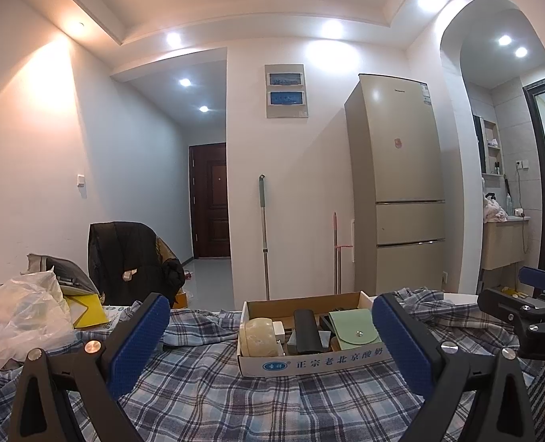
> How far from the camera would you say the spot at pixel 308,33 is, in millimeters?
1682
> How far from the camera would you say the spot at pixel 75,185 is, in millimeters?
1518
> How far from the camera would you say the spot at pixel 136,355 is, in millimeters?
68
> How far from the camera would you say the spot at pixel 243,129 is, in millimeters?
1796
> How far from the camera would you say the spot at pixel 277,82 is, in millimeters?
1761
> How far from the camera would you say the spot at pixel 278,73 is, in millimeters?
1754
